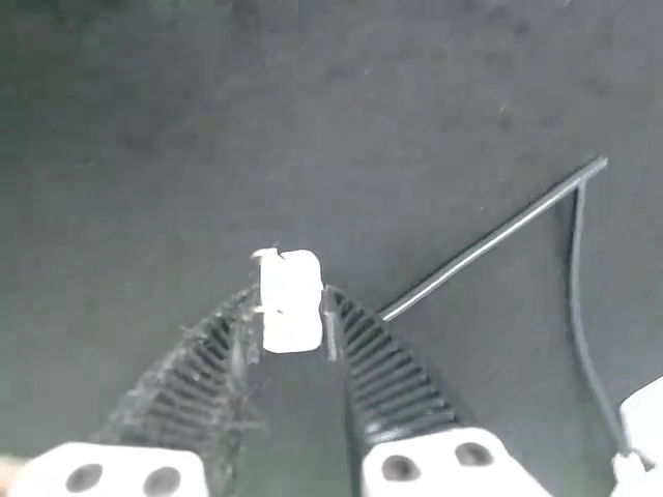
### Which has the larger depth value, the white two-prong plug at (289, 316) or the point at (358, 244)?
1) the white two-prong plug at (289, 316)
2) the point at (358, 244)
2

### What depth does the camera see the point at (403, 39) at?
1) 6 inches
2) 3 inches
1

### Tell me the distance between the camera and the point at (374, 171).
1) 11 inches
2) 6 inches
2

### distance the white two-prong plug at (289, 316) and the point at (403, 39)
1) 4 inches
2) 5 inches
1

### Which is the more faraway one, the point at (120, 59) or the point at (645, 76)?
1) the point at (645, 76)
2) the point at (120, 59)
1

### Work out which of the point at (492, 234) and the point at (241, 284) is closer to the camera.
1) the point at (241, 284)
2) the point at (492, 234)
1

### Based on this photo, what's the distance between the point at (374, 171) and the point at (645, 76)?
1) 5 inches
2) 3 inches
1

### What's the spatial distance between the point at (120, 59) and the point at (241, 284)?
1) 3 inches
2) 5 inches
1

